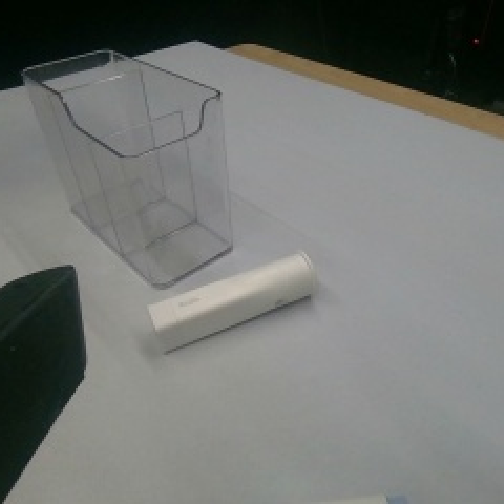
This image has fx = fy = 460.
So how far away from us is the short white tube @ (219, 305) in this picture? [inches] 9.1 inches.
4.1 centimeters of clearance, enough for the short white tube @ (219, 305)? Yes.
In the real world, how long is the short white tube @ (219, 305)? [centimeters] 8.8 centimeters.
